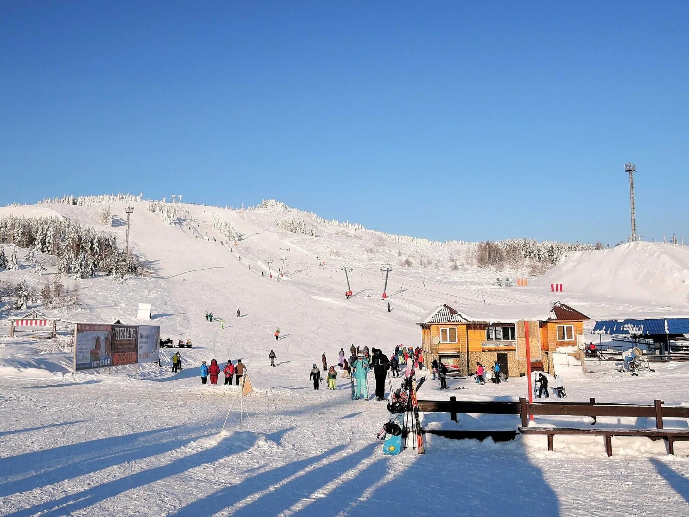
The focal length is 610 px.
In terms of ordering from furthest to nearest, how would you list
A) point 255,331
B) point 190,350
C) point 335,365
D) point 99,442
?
point 255,331, point 190,350, point 335,365, point 99,442

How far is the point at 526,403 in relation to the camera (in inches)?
493

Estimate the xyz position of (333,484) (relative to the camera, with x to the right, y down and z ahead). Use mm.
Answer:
(-178, 3387, 9305)

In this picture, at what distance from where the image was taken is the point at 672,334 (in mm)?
37105

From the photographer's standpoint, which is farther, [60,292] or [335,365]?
[60,292]

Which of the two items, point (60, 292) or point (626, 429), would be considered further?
point (60, 292)

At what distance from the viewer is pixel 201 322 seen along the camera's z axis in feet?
173

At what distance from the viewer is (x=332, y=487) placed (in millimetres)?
9109

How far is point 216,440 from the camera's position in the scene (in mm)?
11906

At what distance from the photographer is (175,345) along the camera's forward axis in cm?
4253

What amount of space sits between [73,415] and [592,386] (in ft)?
65.6

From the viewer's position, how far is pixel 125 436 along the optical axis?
12236 millimetres

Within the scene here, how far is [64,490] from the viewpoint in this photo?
799 cm

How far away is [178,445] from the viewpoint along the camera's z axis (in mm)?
11545

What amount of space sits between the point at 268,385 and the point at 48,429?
48.4 feet

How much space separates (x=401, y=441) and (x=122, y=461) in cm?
524

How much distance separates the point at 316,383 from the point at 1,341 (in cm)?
2374

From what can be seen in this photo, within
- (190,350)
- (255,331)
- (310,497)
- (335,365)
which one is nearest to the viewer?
(310,497)

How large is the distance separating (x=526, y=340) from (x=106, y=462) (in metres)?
9.36

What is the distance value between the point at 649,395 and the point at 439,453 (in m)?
12.6

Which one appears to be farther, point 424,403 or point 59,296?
point 59,296

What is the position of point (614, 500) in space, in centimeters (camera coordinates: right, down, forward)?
(376, 336, 873)

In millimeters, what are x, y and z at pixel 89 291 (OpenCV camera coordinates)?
(-26022, 3348, 61597)
